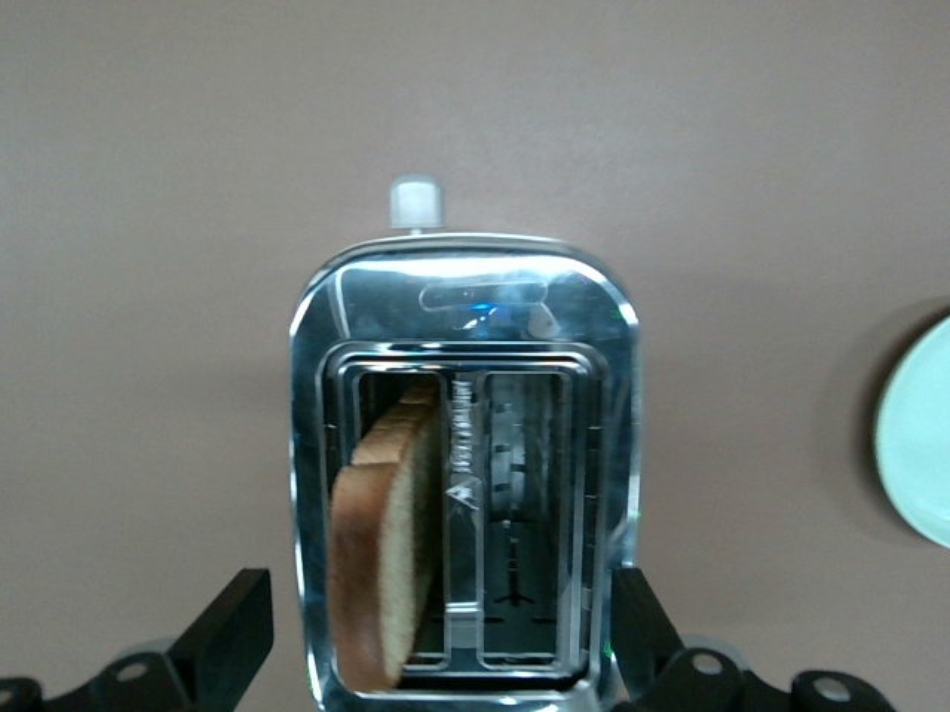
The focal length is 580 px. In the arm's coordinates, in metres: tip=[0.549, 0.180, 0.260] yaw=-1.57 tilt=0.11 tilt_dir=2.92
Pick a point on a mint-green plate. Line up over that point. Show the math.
Mint-green plate: pixel (912, 436)
Going straight down, the gripper lands at: (460, 468)
Offset right in the picture ≈ 0.325 m
Offset up in the picture ≈ -0.049 m, ignoring height (the point only appears above the landing spot because of the viewpoint)
Picture right, in the arm's axes = (cos(yaw), sin(yaw)) = (cos(-1.57), sin(-1.57)) = (0.001, -1.000)
Picture up, in the arm's axes = (-sin(yaw), cos(yaw)) = (1.000, 0.001)
Move = offset right × picture right + offset up × picture up = 0.325 × (0.001, -1.000) + (-0.049) × (1.000, 0.001) = (-0.049, -0.325) m
Target = tip + move = (0.549, 0.180) + (-0.049, -0.325) = (0.500, -0.145) m
Distance to move = √((-0.049)² + (-0.325)²) = 0.329 m
Lined up to begin with (within 0.02 m)? 0.329 ≥ 0.02, so no
